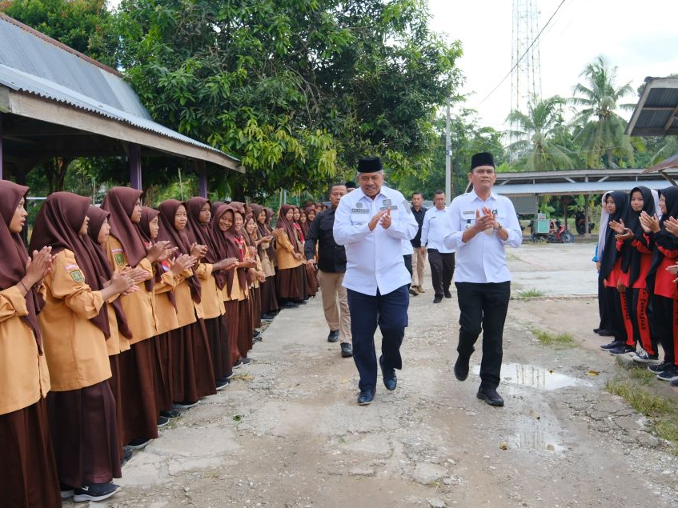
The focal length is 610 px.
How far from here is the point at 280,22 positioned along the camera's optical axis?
1095 centimetres

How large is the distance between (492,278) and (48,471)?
3289 mm

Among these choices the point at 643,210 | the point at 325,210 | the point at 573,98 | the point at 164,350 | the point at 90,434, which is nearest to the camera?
the point at 90,434

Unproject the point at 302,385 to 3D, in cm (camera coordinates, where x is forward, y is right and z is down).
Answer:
(563, -32, 119)

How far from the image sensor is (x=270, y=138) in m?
11.0

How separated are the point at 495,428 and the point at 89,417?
272 cm

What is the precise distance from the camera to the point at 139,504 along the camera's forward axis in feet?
11.4

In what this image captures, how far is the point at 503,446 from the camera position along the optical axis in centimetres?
412

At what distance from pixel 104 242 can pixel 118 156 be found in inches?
321

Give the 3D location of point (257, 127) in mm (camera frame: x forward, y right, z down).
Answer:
(10897, -1440, -2250)

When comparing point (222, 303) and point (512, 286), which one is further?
point (512, 286)

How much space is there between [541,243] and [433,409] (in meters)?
24.5

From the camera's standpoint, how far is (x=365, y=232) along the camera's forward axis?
16.3 ft

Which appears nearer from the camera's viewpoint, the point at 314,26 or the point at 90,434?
the point at 90,434

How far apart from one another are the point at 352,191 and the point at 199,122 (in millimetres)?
6702

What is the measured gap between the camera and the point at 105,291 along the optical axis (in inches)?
138

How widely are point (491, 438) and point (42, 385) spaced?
285 centimetres

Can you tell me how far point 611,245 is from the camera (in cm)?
637

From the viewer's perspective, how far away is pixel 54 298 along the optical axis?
338 cm

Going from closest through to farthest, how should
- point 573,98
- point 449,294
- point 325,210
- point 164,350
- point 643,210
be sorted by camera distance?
point 164,350 → point 643,210 → point 325,210 → point 449,294 → point 573,98

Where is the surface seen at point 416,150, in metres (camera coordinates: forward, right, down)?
(13.81, 1.78, -2.36)

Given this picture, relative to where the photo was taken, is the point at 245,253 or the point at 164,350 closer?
the point at 164,350

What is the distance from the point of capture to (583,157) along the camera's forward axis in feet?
102
